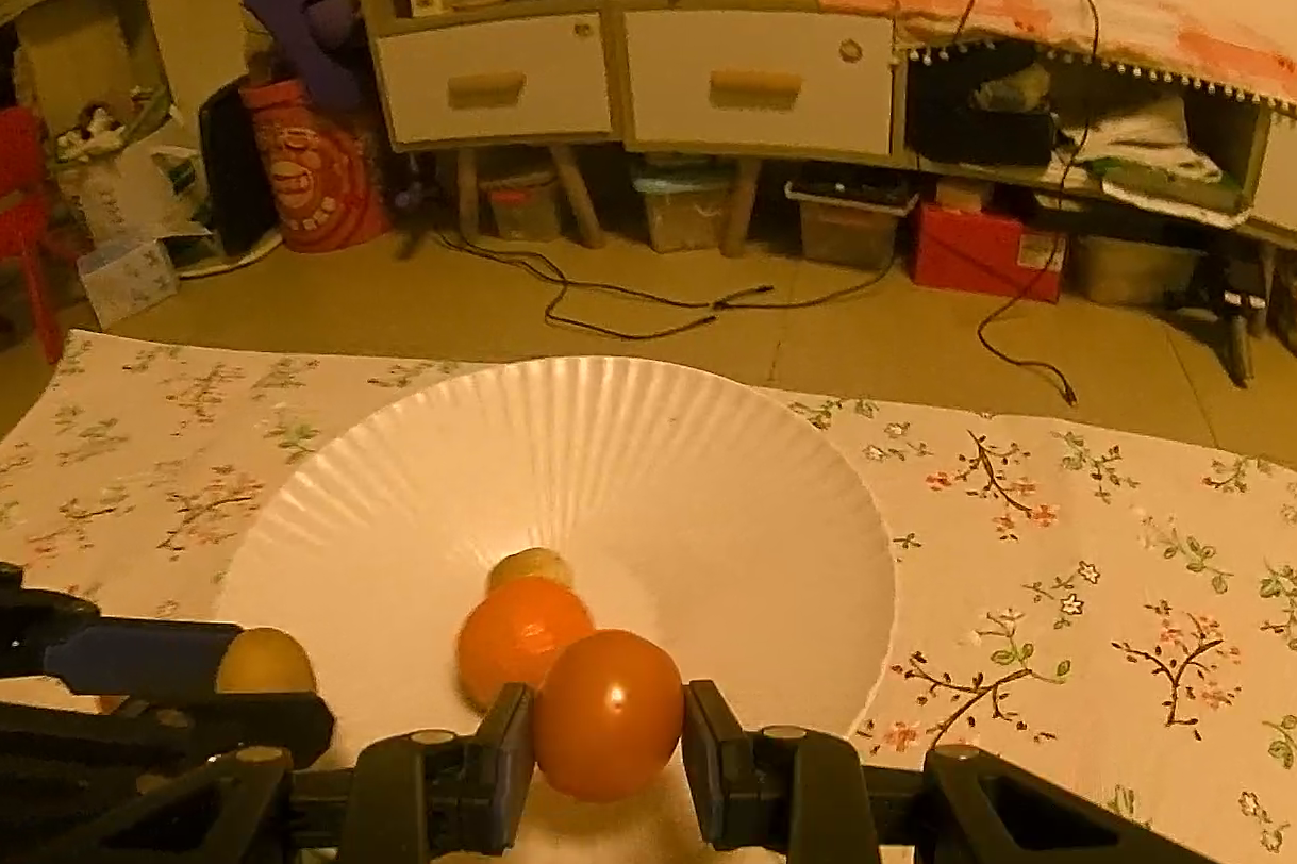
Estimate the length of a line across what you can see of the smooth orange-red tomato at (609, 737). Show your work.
Physical span ≈ 3.2 cm
Edges: (609, 629), (609, 802)
Apparent span = 802 - 629 = 173 px
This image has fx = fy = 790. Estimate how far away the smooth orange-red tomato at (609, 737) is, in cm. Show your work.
Depth = focal length * physical span / apparent span = 790 * 3.2 / 173 = 14.6 cm
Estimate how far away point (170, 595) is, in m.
0.293
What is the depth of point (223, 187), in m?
1.241
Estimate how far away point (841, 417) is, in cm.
32.5
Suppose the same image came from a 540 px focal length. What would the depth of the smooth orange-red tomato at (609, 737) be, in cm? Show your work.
Depth = focal length * physical span / apparent span = 540 * 3.2 / 173 = 10.0 cm
